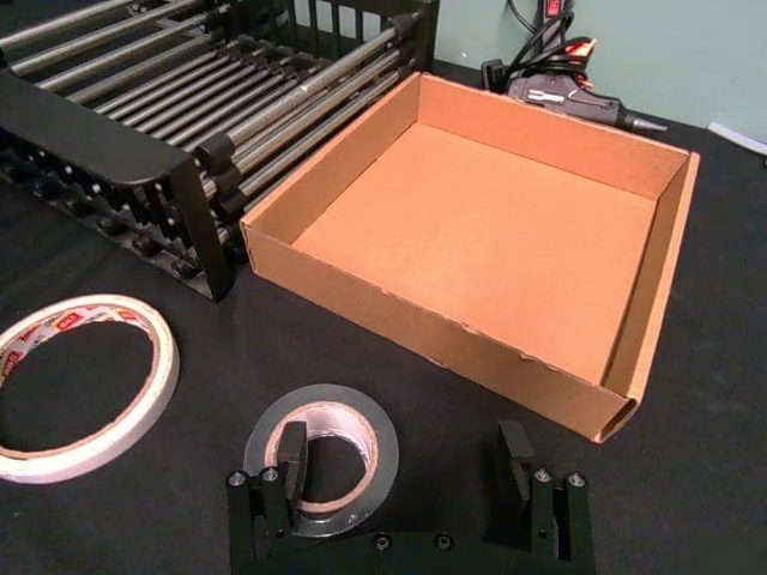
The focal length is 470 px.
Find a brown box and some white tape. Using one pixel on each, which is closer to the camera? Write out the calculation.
Brown box: at (499, 234), depth ≈ 29.7 cm
White tape: at (60, 464), depth ≈ 18.9 cm
Compare the depths: 18.9 < 29.7
Answer: white tape
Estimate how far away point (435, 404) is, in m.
0.222
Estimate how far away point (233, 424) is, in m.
0.213
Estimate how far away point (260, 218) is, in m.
0.247
